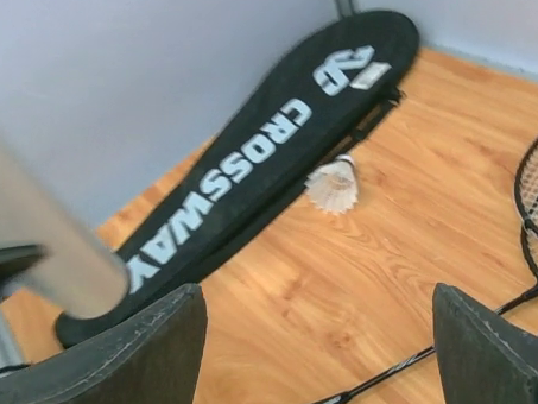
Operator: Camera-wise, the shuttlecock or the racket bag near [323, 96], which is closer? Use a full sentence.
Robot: Checking the shuttlecock against the racket bag near [323, 96], the one with less depth is the shuttlecock.
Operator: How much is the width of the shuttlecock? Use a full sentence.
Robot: From the image, the width of the shuttlecock is estimated at 63 millimeters.
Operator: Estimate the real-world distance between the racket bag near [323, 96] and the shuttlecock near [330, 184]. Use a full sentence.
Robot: The distance separating the racket bag near [323, 96] and the shuttlecock near [330, 184] is roughly 195 millimeters.
